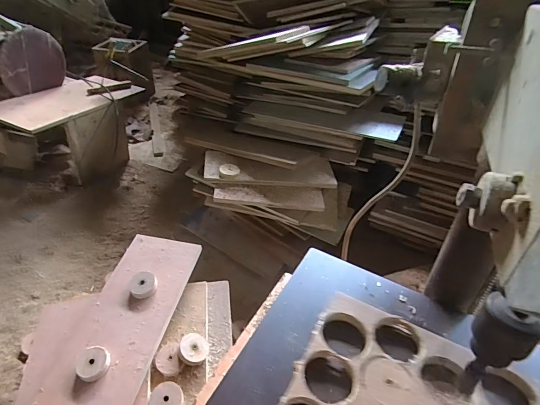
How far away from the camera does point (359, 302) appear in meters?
0.542

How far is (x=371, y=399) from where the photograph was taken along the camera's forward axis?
43.1 cm

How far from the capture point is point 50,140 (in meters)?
1.476

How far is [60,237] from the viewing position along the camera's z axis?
3.973 feet

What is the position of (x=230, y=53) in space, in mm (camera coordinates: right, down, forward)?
(-156, -578, 1361)

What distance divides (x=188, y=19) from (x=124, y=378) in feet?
6.125

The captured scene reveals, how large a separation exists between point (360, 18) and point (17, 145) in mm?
1491

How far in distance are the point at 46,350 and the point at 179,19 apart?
1763mm

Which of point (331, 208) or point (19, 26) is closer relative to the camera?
point (331, 208)

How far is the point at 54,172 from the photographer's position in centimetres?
155.8

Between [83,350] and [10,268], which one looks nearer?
[83,350]

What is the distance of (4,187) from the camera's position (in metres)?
1.380

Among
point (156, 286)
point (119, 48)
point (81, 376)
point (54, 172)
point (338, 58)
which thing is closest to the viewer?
point (81, 376)

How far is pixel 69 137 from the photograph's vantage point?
129.4 centimetres

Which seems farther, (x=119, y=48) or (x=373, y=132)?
(x=119, y=48)

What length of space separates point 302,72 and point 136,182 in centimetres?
82.3

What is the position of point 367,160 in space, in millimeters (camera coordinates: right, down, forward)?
(391, -170, 1465)

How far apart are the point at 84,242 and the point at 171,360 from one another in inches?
27.32

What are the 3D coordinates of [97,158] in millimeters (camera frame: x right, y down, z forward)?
(-701, -180, 1378)

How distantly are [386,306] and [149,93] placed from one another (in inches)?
81.06

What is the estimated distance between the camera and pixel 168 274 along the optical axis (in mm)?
857

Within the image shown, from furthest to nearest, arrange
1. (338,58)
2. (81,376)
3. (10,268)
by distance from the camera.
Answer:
(338,58), (10,268), (81,376)

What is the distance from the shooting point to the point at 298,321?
52.8 cm
